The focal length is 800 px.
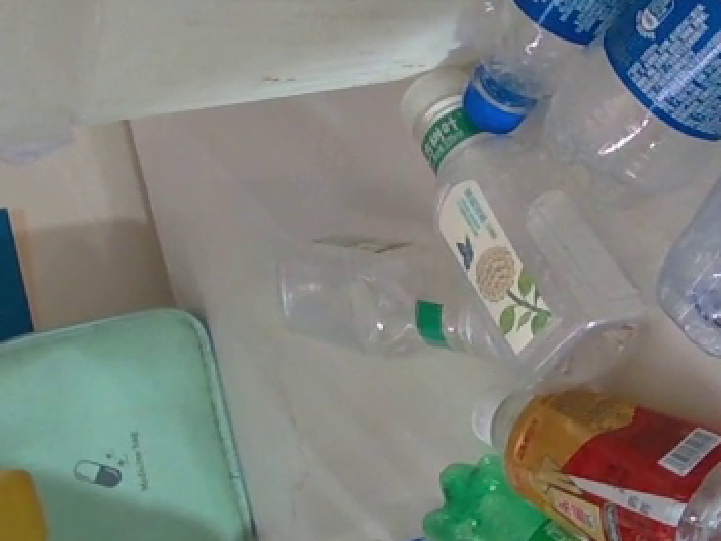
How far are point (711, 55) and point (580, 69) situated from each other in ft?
0.176

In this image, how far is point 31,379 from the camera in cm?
68.2

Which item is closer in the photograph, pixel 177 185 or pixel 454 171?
pixel 454 171

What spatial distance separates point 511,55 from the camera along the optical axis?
12.56 inches

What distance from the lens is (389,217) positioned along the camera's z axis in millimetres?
489

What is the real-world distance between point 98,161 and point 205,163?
0.871 ft

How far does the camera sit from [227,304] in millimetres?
728

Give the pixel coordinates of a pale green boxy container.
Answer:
(100, 462)

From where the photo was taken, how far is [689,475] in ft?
0.927

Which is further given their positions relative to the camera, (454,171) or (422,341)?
(422,341)

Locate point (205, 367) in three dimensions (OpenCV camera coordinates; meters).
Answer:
(-0.145, 0.091, 0.760)

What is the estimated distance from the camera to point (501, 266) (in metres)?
0.325

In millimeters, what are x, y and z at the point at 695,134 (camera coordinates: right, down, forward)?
(112, -45, 259)

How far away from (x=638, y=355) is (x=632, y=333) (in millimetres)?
21

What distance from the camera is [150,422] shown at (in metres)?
0.725

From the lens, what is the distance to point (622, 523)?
293 mm

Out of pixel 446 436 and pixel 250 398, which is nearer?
pixel 446 436

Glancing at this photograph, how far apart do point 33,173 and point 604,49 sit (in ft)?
2.483
